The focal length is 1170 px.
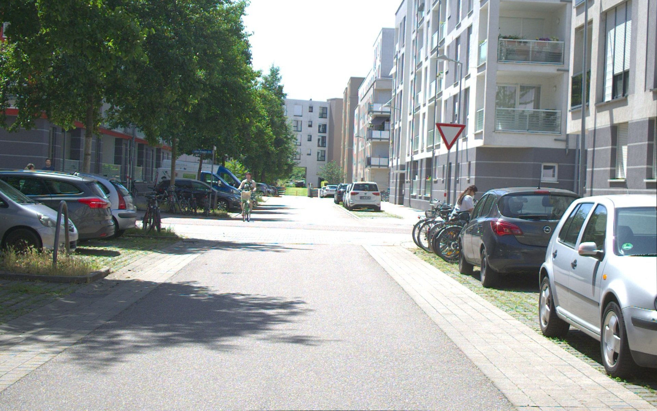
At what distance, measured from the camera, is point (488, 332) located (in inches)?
474

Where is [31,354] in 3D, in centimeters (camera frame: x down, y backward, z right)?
(130, -1007, -253)

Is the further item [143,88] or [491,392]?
[143,88]

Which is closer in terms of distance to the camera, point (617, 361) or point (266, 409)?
point (266, 409)

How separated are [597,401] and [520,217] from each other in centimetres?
880

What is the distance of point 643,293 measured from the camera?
8.89 meters

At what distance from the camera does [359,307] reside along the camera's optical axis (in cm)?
1403

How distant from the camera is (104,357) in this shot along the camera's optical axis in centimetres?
972

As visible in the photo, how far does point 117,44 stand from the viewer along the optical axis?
1831 centimetres

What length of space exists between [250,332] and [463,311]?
329 centimetres

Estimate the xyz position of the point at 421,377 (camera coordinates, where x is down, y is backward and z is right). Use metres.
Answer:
(1.35, -9.05, 0.74)

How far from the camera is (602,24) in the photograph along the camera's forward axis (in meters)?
31.7

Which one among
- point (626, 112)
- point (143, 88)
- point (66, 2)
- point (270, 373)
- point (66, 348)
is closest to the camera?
point (270, 373)

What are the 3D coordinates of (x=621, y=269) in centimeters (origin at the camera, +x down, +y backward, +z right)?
(55, -951, 239)

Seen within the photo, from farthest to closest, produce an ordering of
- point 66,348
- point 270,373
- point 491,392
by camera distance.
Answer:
point 66,348
point 270,373
point 491,392

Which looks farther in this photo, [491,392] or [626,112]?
[626,112]

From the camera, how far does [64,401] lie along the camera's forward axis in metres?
7.77

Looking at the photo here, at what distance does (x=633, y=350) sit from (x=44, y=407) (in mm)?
4394

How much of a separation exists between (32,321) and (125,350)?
8.42 ft

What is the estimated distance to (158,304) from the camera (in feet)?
45.9

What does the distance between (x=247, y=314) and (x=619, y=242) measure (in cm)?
470

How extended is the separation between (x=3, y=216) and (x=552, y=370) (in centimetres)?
1201

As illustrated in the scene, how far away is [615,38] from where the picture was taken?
2916 centimetres
